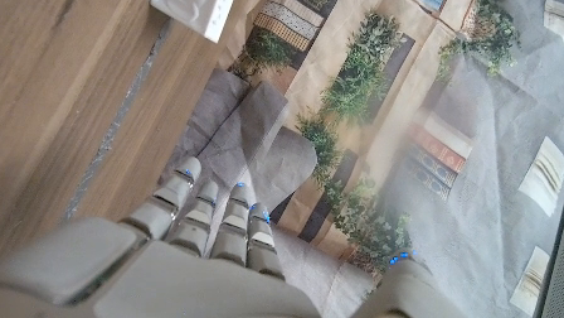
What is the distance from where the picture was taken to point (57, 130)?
0.183 meters

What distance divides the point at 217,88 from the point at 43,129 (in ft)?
1.323

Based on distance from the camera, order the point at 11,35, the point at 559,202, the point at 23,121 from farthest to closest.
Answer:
the point at 559,202 > the point at 23,121 > the point at 11,35

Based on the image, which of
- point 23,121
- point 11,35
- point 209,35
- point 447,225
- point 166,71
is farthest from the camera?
point 447,225

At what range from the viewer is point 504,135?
0.669 meters

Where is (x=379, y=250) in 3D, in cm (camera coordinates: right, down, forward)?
(18.6, 16.5, 55.5)

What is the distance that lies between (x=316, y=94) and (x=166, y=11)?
378 mm

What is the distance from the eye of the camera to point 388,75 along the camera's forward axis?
64.0 cm

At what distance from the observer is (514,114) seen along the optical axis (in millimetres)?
682

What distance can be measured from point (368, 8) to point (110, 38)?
58.0 centimetres

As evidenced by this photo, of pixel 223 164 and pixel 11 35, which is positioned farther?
pixel 223 164

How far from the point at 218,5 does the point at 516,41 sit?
750mm

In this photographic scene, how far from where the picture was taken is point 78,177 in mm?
231

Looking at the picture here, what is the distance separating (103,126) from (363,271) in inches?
20.53

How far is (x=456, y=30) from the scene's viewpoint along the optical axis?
0.687 m

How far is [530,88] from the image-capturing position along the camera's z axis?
699 millimetres

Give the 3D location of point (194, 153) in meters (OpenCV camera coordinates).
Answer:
(-0.170, -0.009, 0.528)

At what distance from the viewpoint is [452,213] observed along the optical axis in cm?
61.6

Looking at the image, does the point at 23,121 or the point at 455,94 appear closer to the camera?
the point at 23,121

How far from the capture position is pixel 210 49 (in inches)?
18.70

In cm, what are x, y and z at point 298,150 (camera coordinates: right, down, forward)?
(2.9, -1.2, 55.6)

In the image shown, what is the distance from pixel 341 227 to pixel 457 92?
0.366 metres

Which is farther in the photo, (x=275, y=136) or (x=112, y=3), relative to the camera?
(x=275, y=136)
